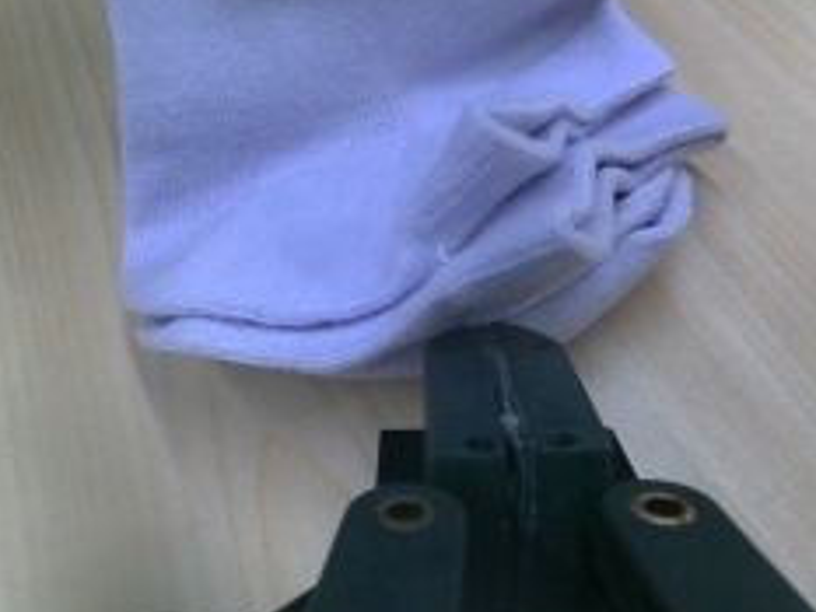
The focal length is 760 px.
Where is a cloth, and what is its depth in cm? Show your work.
Pixel: (411, 131)
Opposite edges: (124, 164), (722, 134)
Apparent size = √((722 - 124)² + (164 - 134)²) = 599 px
Physical size ≈ 8.7 cm
Distance from the camera = focal length · physical size / apparent size = 760 · 8.7 / 599 = 11.0 cm
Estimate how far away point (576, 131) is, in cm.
10.1
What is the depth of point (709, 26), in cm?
15.9
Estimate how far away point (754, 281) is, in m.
0.125
